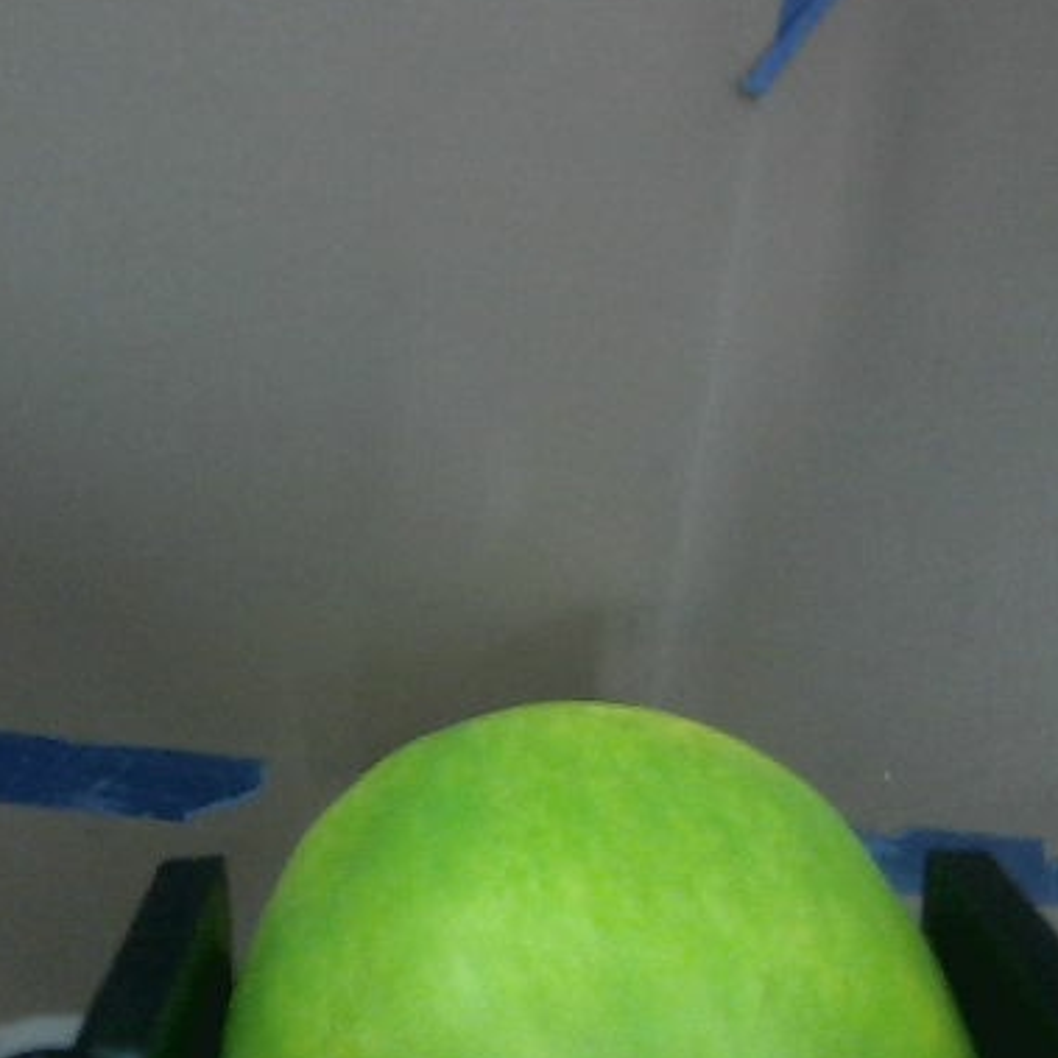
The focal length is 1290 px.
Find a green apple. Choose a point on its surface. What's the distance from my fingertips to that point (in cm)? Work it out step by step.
Where the fingertips would meet: pixel (568, 896), depth ~ 16.0 cm
Green apple: pixel (568, 900), depth ~ 13.5 cm
Forward = object depth - fingertip depth = 13.5 - 16.0 = -2.5 cm
Right of the fingertips ~ -0.2 cm
Down from the fingertips ~ -0.9 cm
Distance = sqrt(forward**2 + right**2 + down**2) = sqrt((-2.5)**2 + (-0.2)**2 + (-0.9)**2) = 2.7 cm
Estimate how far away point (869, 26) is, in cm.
16.2
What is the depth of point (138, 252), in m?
0.162
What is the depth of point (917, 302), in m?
0.168
